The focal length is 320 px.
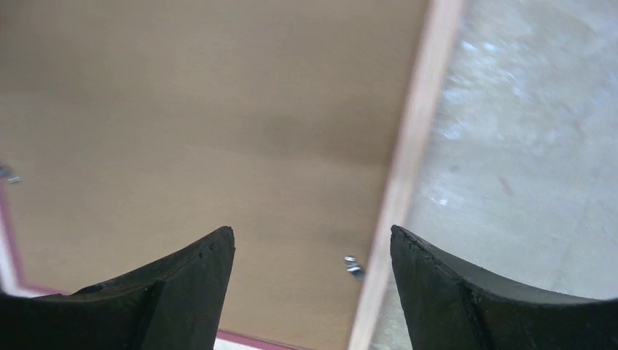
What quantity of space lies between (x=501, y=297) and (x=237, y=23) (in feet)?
0.669

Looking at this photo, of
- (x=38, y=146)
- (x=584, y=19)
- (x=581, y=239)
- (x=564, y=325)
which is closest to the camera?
(x=564, y=325)

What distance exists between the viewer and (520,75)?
186mm

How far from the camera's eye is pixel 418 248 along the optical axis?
111 mm

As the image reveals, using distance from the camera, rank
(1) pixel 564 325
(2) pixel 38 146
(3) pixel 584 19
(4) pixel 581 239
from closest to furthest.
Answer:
(1) pixel 564 325 → (3) pixel 584 19 → (4) pixel 581 239 → (2) pixel 38 146

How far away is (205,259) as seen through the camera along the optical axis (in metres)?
0.108

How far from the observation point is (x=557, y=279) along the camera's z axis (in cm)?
22.6

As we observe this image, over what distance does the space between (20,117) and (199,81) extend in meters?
0.160

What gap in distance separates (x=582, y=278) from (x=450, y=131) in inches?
5.75

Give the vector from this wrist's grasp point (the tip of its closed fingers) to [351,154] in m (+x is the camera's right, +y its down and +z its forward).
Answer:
(0.027, -0.043, 0.071)

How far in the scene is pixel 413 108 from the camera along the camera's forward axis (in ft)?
0.663

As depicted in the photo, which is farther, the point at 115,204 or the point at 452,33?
the point at 115,204

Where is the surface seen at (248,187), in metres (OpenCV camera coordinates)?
(-0.051, 0.006, 0.240)

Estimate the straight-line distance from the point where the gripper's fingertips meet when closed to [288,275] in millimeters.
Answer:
128

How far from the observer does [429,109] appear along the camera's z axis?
0.657 ft

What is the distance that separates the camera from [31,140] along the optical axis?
0.842ft

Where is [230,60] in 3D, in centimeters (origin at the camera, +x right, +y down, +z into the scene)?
(-5.6, -7.9, 21.0)

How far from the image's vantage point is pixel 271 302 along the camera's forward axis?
0.275m

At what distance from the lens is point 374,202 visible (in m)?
0.228

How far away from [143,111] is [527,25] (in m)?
0.256

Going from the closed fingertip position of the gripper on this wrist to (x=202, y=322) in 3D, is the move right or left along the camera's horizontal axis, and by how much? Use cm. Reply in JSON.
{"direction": "left", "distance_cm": 3.6}

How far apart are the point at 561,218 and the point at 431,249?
16.1 cm

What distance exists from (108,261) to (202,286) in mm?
238

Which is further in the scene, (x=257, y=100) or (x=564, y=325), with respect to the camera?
(x=257, y=100)

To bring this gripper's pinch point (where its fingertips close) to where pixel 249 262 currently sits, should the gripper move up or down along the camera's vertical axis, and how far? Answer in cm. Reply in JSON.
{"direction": "down", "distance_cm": 4.3}

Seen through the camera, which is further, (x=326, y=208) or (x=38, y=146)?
(x=38, y=146)

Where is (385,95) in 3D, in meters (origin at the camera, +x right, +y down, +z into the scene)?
(0.045, -0.054, 0.202)
